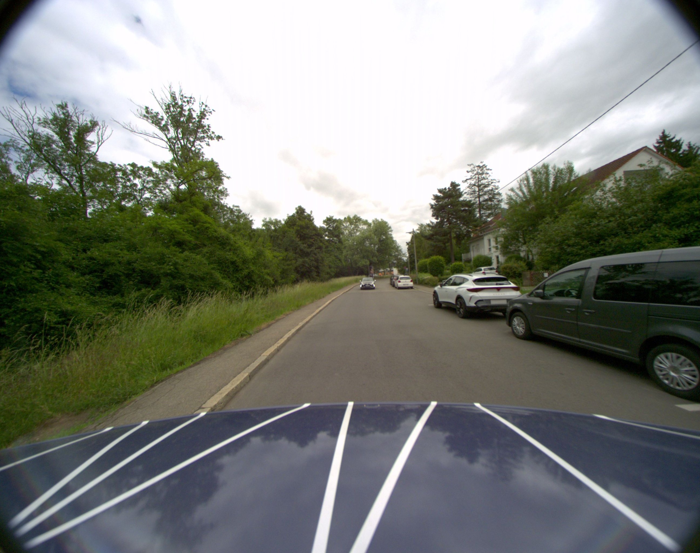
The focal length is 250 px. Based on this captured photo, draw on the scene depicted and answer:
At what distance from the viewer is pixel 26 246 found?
6.16 meters

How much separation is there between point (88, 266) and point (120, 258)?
903mm

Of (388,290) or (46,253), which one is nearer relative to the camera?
(46,253)

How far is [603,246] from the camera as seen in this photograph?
9117 mm

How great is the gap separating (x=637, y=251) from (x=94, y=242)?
19620mm

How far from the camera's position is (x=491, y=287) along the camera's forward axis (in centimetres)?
749

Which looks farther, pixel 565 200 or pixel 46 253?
pixel 565 200

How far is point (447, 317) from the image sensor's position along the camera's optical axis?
8.75 metres

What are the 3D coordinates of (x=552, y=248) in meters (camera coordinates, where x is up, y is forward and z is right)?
(1.35, 10.82, 8.86)

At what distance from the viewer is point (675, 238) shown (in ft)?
24.0

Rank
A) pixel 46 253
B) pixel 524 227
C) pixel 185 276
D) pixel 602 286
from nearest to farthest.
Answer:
pixel 602 286 < pixel 46 253 < pixel 185 276 < pixel 524 227

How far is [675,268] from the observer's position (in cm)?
297

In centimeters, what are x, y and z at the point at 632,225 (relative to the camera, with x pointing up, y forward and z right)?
(194, 891, 1020)

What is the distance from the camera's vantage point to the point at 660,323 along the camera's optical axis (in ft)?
9.77

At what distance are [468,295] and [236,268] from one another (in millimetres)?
11285

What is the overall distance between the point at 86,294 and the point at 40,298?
1.80m

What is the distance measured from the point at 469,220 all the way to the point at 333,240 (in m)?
24.6

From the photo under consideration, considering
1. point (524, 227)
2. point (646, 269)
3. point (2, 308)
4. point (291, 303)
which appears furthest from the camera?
point (524, 227)

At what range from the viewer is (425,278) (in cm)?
2743

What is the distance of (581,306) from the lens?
4059 mm

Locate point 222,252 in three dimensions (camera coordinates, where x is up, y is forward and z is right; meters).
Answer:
(1.36, 12.69, -6.63)

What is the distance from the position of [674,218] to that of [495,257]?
2999cm

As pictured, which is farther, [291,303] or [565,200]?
[565,200]
